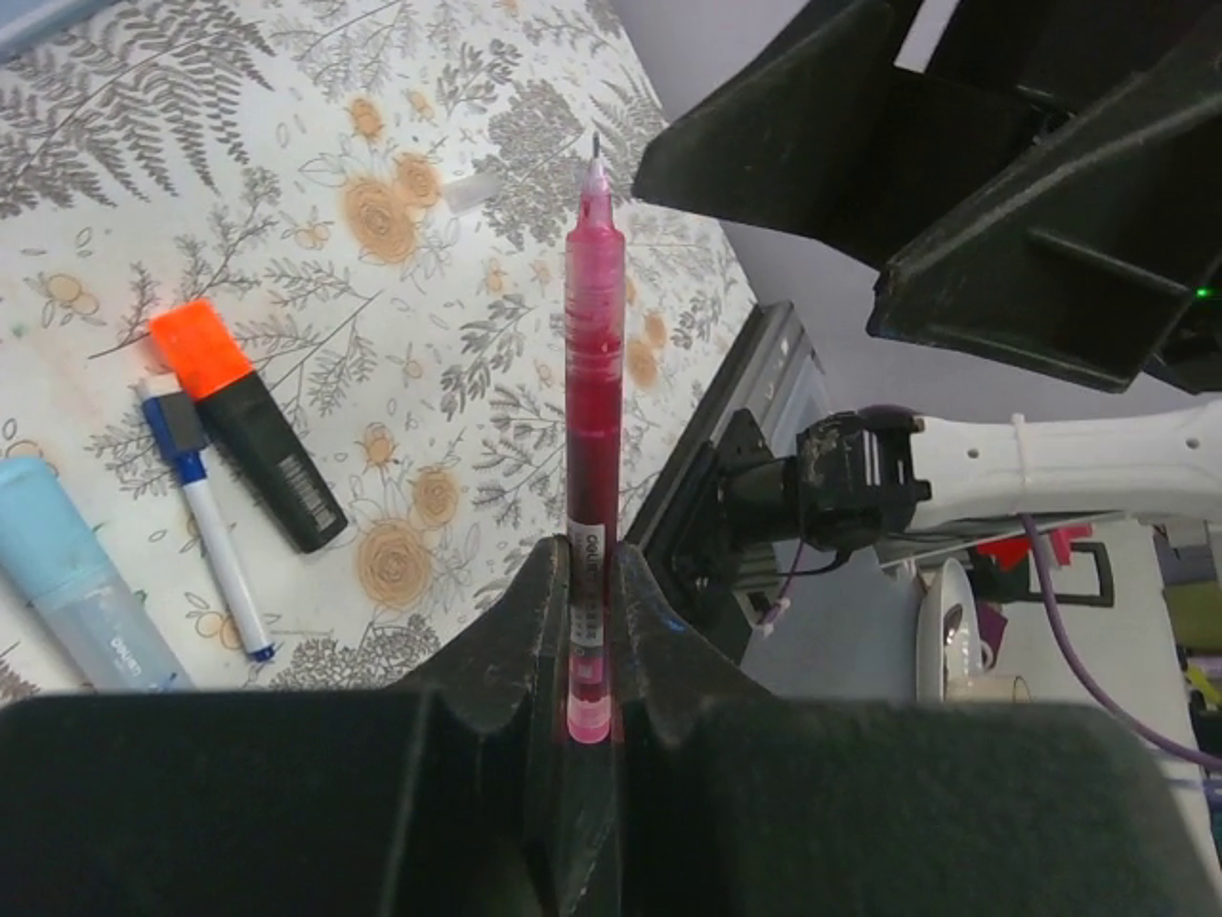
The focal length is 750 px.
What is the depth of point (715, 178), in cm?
18.0
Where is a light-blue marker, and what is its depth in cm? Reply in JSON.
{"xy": [52, 558], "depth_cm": 22.3}
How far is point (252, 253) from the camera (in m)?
0.316
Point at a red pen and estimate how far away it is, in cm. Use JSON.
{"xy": [596, 243], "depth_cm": 9.3}
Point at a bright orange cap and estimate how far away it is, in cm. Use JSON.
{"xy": [205, 358], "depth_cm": 27.4}
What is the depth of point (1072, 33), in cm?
17.2
